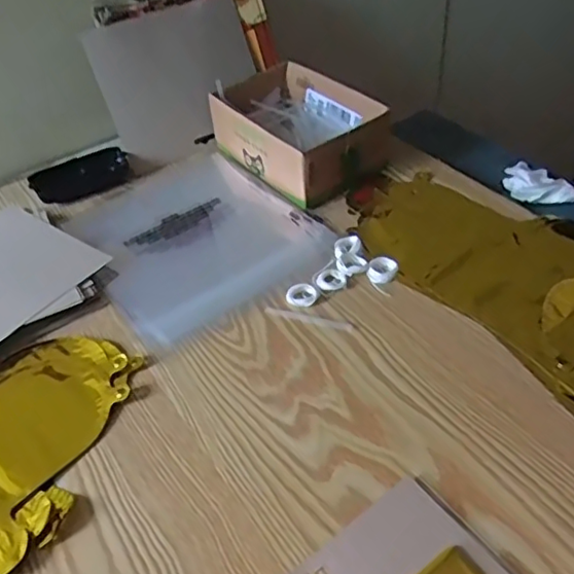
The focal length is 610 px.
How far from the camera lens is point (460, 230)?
0.618 metres

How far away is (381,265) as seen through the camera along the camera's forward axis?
0.577 meters

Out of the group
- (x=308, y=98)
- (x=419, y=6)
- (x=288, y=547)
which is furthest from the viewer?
(x=419, y=6)

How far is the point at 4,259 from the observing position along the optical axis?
2.016 ft

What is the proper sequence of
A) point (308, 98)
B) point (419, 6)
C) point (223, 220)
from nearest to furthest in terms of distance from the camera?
point (223, 220) < point (308, 98) < point (419, 6)

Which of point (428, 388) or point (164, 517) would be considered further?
point (428, 388)

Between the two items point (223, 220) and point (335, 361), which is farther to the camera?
point (223, 220)

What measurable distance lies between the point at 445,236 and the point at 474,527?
298 mm

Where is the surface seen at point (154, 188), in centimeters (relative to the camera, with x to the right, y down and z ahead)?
(-15.6, -11.6, 72.3)

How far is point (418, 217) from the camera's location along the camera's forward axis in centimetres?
63.0

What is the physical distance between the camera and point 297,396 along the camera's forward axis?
0.482 m

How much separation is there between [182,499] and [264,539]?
0.065m

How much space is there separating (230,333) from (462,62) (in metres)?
0.772

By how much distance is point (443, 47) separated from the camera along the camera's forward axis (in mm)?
1088

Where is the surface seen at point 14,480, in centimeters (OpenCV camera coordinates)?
(-19.8, 14.1, 44.5)

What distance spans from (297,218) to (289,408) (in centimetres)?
24.0

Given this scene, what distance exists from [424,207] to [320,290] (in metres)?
0.165

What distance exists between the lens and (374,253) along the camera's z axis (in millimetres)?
605

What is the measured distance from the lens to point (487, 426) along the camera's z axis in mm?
448

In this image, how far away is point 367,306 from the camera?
1.800 ft

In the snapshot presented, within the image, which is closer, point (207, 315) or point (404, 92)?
point (207, 315)

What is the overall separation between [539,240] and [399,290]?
15.8 cm

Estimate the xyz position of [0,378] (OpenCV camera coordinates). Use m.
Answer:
(-0.244, 0.078, 0.522)
